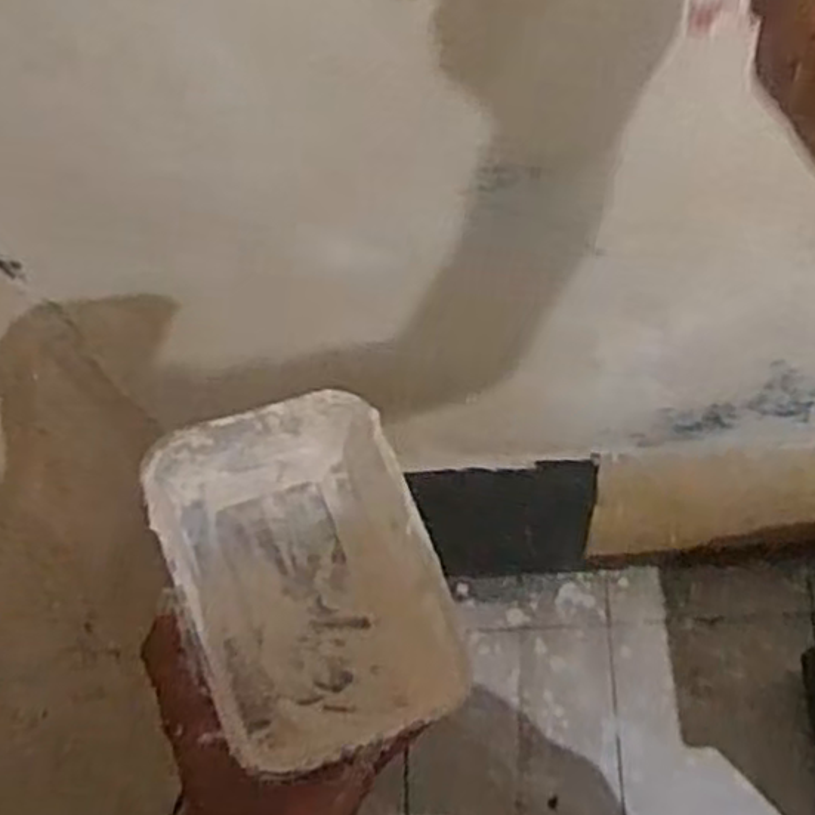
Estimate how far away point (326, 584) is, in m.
0.476
